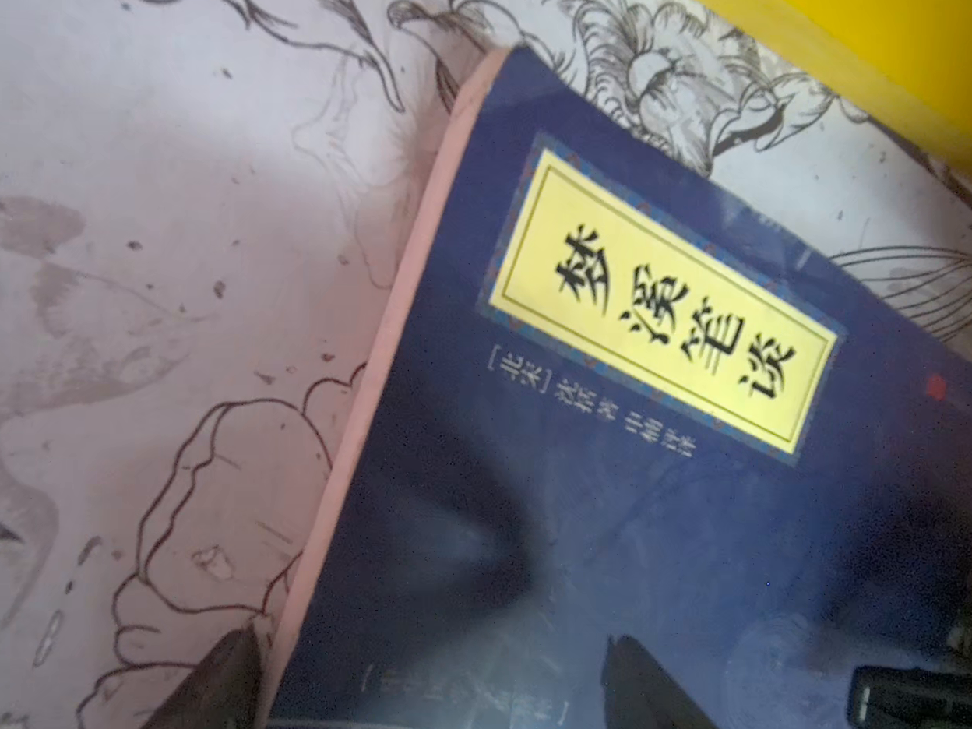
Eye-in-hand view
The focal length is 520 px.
[request] remaining gripper advance to the book at (663, 444)? Measure in m. Tell me briefly.
[reply] About 0.04m.
[request] The yellow label at (601, 278): how far above or below the gripper axis, as the wrist camera sees it? Measure in m. Tell me briefly.
[reply] Should be 0.05m up.
[request] From the jaws, how far left or right is the yellow label at (601, 278)? Measure in m. Tell me briefly.
[reply] Roughly 0.04m to the right for the yellow label at (601, 278).
[request] If the jaws kept going straight ahead, would they pass within 0.04m of the book at (663, 444)? Write 1 for yes and 0 for no.
[reply] 0
[request] Would the gripper still be short of the yellow label at (601, 278) after advancing 0.031m in the direction it points? Write 1 for yes and 0 for no.
[reply] 1
